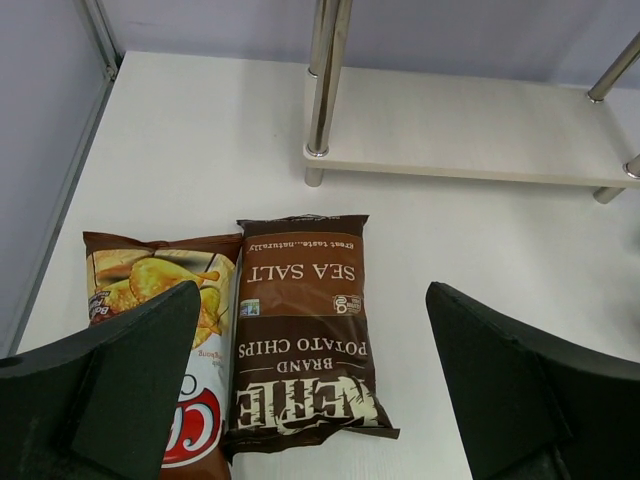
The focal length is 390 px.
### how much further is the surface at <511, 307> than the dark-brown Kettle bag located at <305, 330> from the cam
Subtracting the depth of the dark-brown Kettle bag located at <305, 330> from that of the surface at <511, 307> gives 9.9 centimetres.

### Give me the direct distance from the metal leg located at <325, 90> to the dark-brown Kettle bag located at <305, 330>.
The 3D distance between the metal leg located at <325, 90> and the dark-brown Kettle bag located at <305, 330> comes to 25.9 centimetres.

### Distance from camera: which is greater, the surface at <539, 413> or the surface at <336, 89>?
Of the surface at <539, 413> and the surface at <336, 89>, the one sitting further away is the surface at <336, 89>.

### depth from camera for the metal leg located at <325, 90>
The distance from the camera to the metal leg located at <325, 90> is 42.6 centimetres.

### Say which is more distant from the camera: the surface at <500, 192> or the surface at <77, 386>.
Of the surface at <500, 192> and the surface at <77, 386>, the more remote from the camera is the surface at <500, 192>.

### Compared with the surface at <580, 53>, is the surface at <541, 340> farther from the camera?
nope

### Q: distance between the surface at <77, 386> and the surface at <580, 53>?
A string stretched from the surface at <77, 386> to the surface at <580, 53> would measure 89.3 centimetres.

